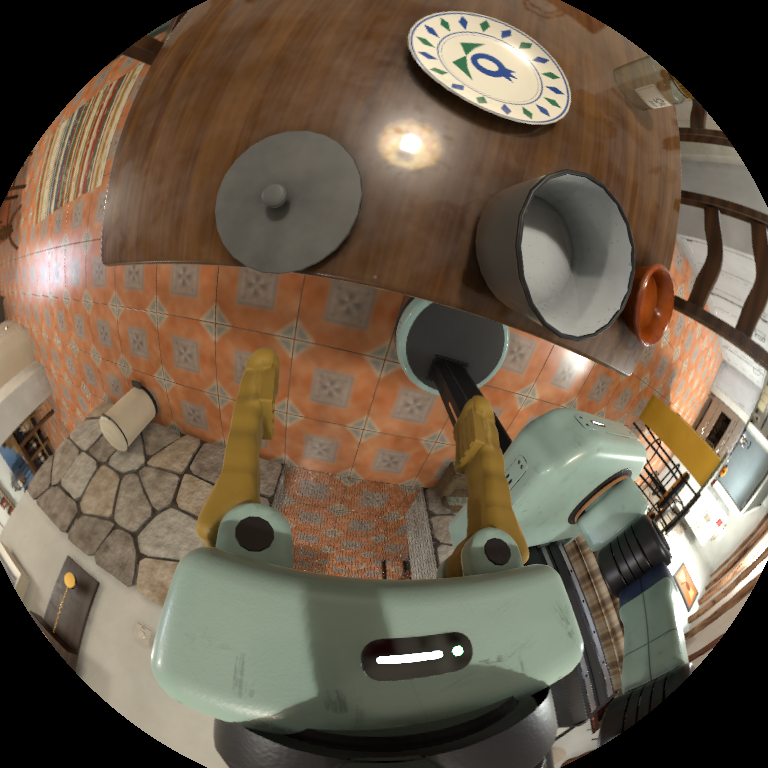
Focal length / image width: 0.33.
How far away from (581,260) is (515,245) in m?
0.153

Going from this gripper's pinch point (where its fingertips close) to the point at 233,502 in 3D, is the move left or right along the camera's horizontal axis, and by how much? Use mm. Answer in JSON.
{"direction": "left", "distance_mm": 33}

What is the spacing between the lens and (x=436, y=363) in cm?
86.7

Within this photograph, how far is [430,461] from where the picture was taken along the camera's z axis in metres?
1.423

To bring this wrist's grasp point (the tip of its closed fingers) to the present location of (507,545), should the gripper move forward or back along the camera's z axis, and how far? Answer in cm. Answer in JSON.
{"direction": "back", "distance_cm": 7.8}

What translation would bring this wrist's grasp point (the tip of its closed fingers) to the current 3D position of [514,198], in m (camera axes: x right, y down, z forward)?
(0.098, -0.137, -0.005)

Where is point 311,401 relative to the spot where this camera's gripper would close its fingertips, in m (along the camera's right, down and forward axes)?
(-0.341, 0.078, 1.047)

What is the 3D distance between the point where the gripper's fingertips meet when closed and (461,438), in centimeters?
5.2

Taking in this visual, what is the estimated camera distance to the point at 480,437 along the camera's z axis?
0.107 metres

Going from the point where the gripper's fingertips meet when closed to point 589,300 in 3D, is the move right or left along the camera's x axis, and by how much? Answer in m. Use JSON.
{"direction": "right", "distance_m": 0.210}

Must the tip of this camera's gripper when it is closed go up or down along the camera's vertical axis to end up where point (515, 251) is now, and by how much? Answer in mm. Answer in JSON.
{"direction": "up", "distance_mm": 92}

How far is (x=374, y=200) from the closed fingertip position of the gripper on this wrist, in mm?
173

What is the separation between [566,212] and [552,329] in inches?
5.93

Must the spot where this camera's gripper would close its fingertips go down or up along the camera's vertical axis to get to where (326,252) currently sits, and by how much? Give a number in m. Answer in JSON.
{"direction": "up", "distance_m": 0.118}

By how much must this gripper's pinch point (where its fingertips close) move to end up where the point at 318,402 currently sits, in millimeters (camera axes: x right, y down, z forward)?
(-307, 83, 1052)

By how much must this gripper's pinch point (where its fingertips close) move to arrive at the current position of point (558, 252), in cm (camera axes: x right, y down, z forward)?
(19.1, -14.6, 6.5)

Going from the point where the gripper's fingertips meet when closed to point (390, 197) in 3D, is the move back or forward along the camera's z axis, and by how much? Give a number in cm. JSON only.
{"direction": "forward", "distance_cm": 4.7}

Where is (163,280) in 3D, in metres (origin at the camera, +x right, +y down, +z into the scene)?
(-1.051, -0.493, 0.819)

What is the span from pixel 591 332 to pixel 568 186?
13.0cm

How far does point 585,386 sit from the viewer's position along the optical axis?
1.219 m
